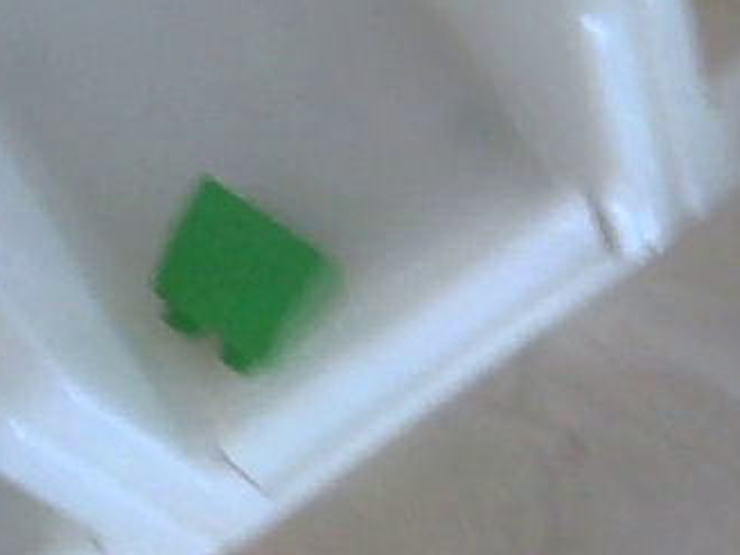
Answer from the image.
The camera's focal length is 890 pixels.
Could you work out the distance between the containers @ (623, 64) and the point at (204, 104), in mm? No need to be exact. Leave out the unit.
111
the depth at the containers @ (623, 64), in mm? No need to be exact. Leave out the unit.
154
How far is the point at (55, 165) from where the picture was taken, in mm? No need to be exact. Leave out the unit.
227
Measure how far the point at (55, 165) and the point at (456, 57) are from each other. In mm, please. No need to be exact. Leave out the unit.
102
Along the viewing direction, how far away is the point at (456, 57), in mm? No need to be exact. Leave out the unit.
223
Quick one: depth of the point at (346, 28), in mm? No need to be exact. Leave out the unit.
226
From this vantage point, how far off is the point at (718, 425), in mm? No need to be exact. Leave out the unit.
215
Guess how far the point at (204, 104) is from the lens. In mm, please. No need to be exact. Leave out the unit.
227
